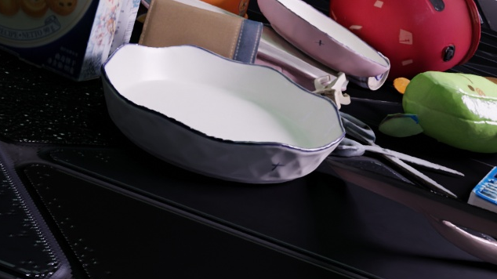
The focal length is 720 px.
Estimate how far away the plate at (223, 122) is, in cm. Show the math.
Edges: (103, 67), (344, 136)
Actual size ≈ 20.8 cm
Apparent size = √((344 − 103)² + (136 − 67)²) = 251 px
Distance from the camera = focal length × actual size / apparent size = 720 × 20.8 / 251 = 59.7 cm
